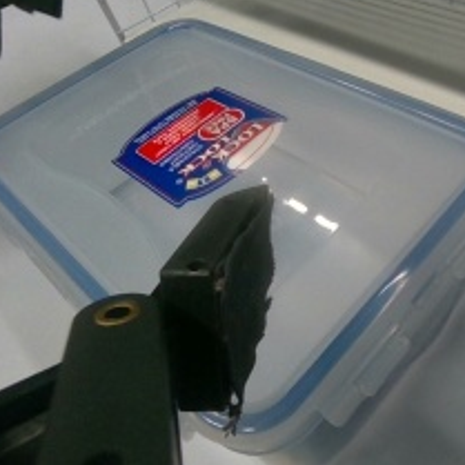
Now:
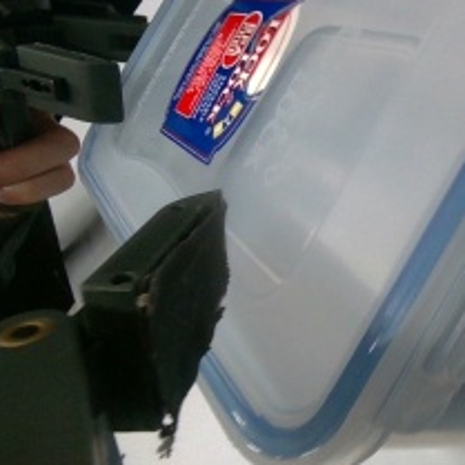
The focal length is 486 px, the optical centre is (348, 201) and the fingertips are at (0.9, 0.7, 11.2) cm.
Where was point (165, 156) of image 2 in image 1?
[117, 185]
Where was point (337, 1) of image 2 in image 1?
[305, 133]
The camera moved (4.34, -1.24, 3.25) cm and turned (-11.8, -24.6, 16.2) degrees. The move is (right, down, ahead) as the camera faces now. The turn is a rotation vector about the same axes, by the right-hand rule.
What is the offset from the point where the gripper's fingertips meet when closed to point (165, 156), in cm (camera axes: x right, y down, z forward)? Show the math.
Same point in image 1: (117, 185)
Lens distortion: small
Corrected for the turn = (117, 185) rotated by (11.8, 24.6, -16.2) degrees = (328, 122)
Shift in x = 328 - 165 = 163 px
Pixels from centre = 328 - 348 = -20 px
Depth = (focal length * move right - pixels from centre * move ahead) / shift = (486 * 4.34 - (-20) * 3.25) / 163 = (2109.24 - (-65)) / 163 = 2174.24 / 163 = 13.3 cm
Right of the camera = (x - centre x) * depth / focal length = (165 - 348) * 13.3 / 486 = -5.0 cm
Down from the camera = (y - centre y) * depth / focal length = (156 - 201) * 13.3 / 486 = -1.2 cm
Offset = (right, down, depth) - fingertips = (-5.0, -1.2, 13.3) - (0.9, 0.7, 11.2) = (-5.9, -1.9, 2.1) cm
Between the fingers? no
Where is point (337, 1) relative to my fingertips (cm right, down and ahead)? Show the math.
Same point in image 1: (305, 133)
Lens distortion: small
Corrected for the turn = (305, 133) rotated by (11.8, 24.6, -16.2) degrees = (486, 5)
Shift in x = 486 - 337 = 149 px
Pixels from centre = 486 - 348 = 138 px
Depth = (focal length * move right - pixels from centre * move ahead) / shift = (486 * 4.34 - 138 * 3.25) / 149 = (2109.24 - 448.5) / 149 = 1660.74 / 149 = 11.1 cm
Right of the camera = (x - centre x) * depth / focal length = (337 - 348) * 11.1 / 486 = -0.3 cm
Down from the camera = (y - centre y) * depth / focal length = (1 - 201) * 11.1 / 486 = -4.6 cm
Offset = (right, down, depth) - fingertips = (-0.3, -4.6, 11.1) - (0.9, 0.7, 11.2) = (-1.2, -5.3, -0.1) cm
Between the fingers? no
